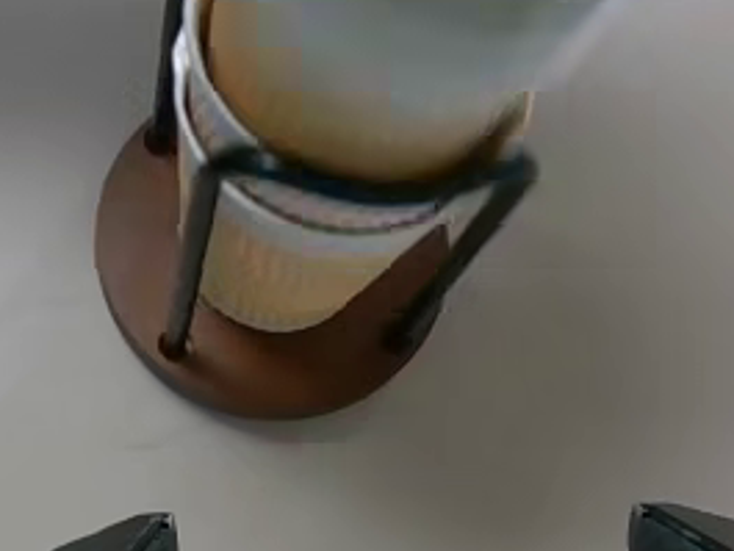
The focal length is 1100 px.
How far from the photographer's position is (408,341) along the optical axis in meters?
0.32

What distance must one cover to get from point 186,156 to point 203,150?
14 mm

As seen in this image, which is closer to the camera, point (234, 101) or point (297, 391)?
point (234, 101)

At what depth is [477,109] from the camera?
7.80 inches

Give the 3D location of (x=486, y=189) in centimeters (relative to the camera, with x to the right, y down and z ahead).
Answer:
(2.4, -1.7, 23.1)

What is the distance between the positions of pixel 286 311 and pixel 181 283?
3.2 cm

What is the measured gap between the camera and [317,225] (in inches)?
8.95

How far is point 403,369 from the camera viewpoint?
32.9 centimetres

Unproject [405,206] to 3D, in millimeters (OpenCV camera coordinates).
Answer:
(7, -13, 217)

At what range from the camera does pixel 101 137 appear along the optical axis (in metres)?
0.32

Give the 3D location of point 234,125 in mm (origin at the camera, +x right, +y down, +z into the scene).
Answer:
(-26, -28, 214)

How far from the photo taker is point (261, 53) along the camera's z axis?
0.20m

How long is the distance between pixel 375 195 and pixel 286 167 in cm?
1.8

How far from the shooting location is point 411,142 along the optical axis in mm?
205

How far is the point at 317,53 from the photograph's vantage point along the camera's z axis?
18.9 centimetres

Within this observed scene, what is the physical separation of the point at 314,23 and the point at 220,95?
1.59 inches

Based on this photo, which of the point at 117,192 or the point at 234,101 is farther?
the point at 117,192

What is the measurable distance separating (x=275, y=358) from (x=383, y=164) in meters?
0.12

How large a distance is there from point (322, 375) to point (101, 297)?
6.8cm

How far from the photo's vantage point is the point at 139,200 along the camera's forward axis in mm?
316
